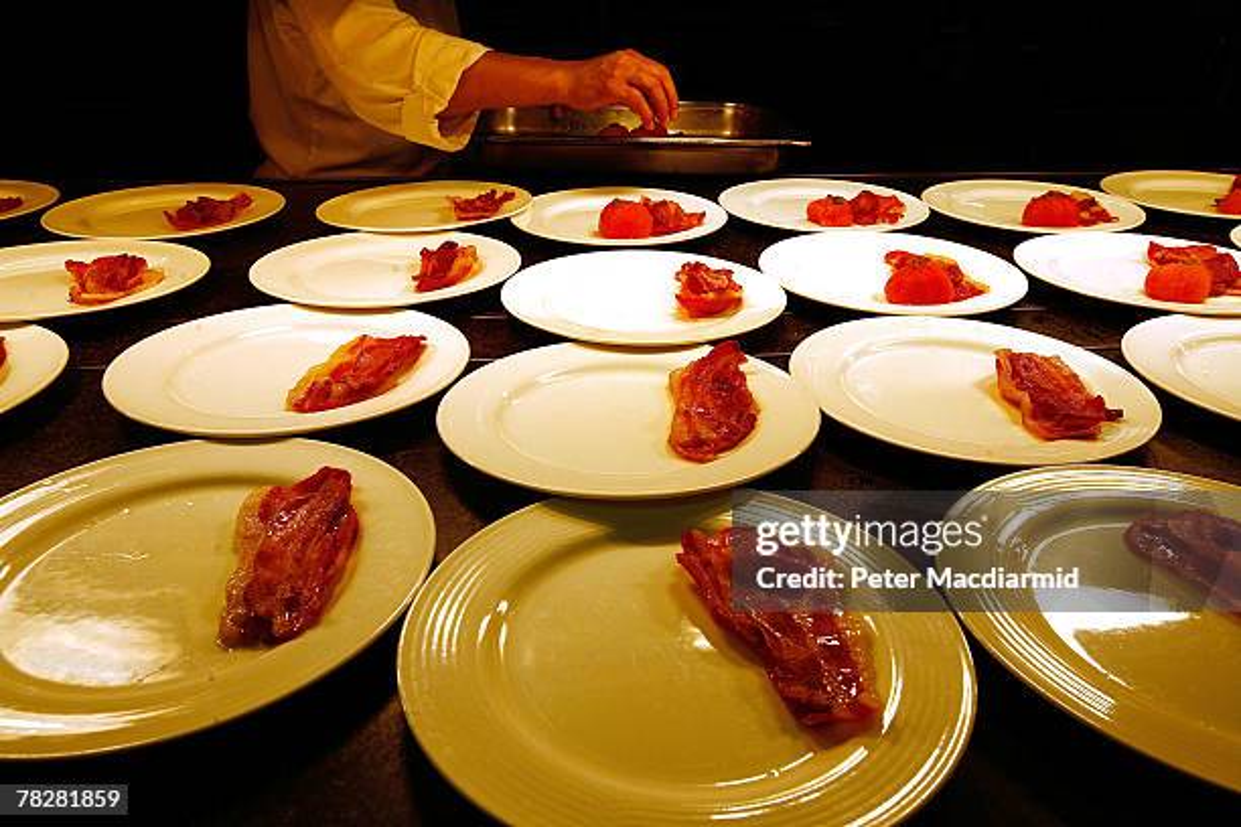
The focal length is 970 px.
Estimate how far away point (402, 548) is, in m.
0.586
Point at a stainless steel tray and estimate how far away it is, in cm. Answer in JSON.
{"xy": [637, 155], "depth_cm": 129.0}
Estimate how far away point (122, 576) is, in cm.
59.4
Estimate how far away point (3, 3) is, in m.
1.883
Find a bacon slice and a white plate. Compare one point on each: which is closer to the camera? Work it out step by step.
Bacon slice: at (789, 639), depth ≈ 53.1 cm
White plate: at (611, 422), depth ≈ 72.7 cm
Compare the depths: 53.1 < 72.7
Closer: bacon slice
